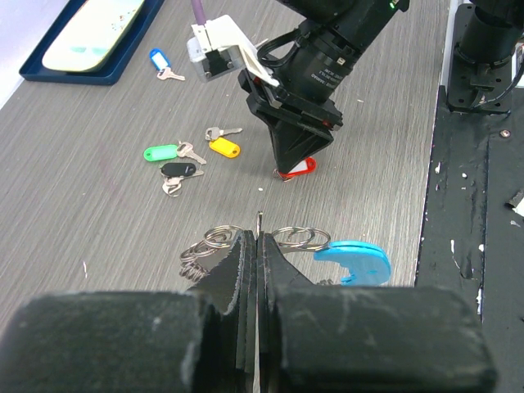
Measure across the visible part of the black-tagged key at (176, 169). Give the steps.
True span ≈ 4.8 cm
Edge pixels: (160, 169), (196, 169)
Apparent span = 196 - 160 = 36 px
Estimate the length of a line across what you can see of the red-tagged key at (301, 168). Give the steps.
True span ≈ 4.7 cm
Edge pixels: (282, 178), (315, 162)
Apparent span = √((315 - 282)² + (178 - 162)²) = 37 px
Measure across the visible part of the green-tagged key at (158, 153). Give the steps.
True span ≈ 4.6 cm
Edge pixels: (144, 155), (176, 151)
Apparent span = √((176 - 144)² + (155 - 151)²) = 32 px
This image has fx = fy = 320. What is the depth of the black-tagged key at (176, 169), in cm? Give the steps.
Depth = focal length · true span / apparent span = 320 · 4.8 / 36 = 42.7 cm
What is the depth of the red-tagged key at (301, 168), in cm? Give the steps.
Depth = focal length · true span / apparent span = 320 · 4.7 / 37 = 40.6 cm
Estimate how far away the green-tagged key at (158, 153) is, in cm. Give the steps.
Depth = focal length · true span / apparent span = 320 · 4.6 / 32 = 46.0 cm
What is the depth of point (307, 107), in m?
0.291
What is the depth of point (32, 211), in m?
0.447
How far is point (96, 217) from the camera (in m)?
0.425
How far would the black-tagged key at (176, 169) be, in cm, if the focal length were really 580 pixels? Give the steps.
Depth = focal length · true span / apparent span = 580 · 4.8 / 36 = 77.3 cm
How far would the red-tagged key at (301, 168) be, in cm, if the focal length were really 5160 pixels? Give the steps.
Depth = focal length · true span / apparent span = 5160 · 4.7 / 37 = 655.5 cm
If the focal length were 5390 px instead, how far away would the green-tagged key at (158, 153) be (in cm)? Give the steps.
Depth = focal length · true span / apparent span = 5390 · 4.6 / 32 = 774.8 cm
